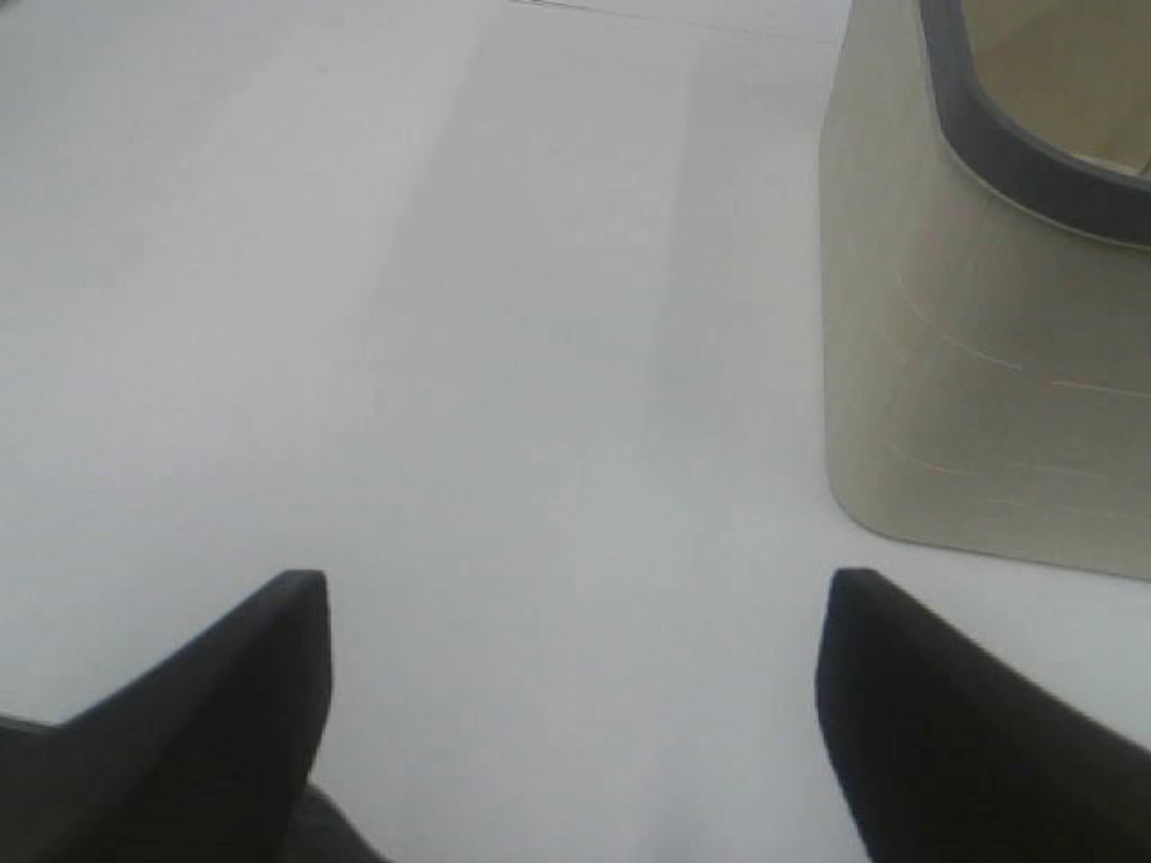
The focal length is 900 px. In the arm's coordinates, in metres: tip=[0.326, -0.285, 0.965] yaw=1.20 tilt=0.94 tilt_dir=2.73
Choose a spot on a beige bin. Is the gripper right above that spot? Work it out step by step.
Beige bin: at (970, 358)
Going straight down, the gripper lands at: (525, 851)
Offset right in the image: about 0.142 m
Offset up in the image: about 0.135 m
Image right, in the arm's axes = (cos(yaw), sin(yaw)) = (cos(1.20), sin(1.20)) = (0.362, 0.932)
Image up, in the arm's axes = (-sin(yaw), cos(yaw)) = (-0.932, 0.362)
Move = offset right * image right + offset up * image up = 0.142 * (0.362, 0.932) + 0.135 * (-0.932, 0.362) = (-0.074, 0.181) m
New position = tip + move = (0.326, -0.285) + (-0.074, 0.181) = (0.252, -0.104) m
Length of the move = sqrt((-0.074)^2 + 0.181^2) = 0.196 m
Lined up (within 0.02 m)? 0.196 >= 0.02, so no
